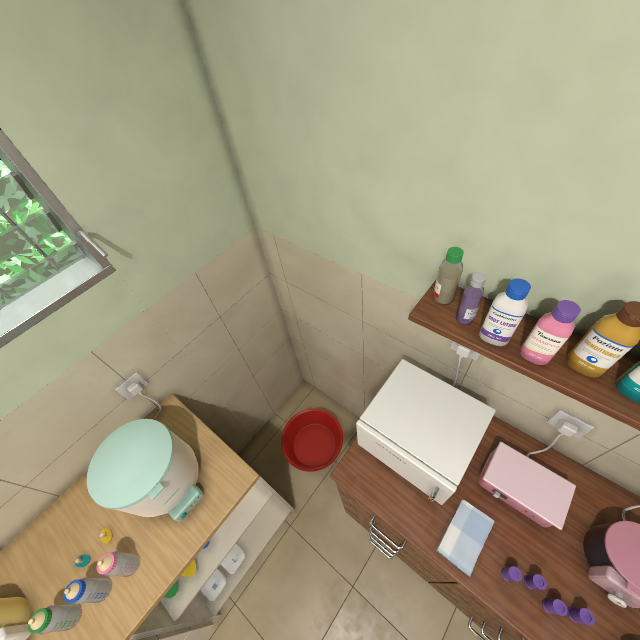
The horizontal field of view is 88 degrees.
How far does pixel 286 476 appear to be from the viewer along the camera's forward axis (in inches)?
74.17

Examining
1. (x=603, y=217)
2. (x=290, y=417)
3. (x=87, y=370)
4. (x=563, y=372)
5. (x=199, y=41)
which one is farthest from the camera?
(x=290, y=417)

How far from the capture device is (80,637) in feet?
2.892

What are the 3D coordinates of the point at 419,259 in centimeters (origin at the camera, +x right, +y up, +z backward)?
(26.1, 15.9, -86.2)

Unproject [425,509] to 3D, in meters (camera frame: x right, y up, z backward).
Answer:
(0.312, -0.561, -0.972)

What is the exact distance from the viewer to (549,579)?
0.846 m

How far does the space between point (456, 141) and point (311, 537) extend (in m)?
1.830

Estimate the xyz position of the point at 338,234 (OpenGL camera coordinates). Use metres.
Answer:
(0.056, 0.260, -1.001)

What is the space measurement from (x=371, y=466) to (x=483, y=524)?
13.38 inches

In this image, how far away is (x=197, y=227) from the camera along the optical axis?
1.087 metres

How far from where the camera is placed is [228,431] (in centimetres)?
179.3

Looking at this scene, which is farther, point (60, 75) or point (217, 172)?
point (217, 172)

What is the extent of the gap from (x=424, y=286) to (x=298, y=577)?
1.553 metres

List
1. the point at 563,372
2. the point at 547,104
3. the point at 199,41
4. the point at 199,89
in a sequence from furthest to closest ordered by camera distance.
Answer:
the point at 199,89 > the point at 199,41 > the point at 563,372 > the point at 547,104

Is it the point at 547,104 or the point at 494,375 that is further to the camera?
the point at 494,375

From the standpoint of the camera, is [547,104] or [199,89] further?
[199,89]

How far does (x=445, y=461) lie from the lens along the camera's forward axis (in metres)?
0.835

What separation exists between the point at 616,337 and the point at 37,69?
119.0 centimetres

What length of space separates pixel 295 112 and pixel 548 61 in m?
0.526

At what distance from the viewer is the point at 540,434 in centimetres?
103.2

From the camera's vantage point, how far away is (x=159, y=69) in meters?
0.810

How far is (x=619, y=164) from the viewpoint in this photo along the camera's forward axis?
488 millimetres

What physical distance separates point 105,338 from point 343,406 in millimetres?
1453
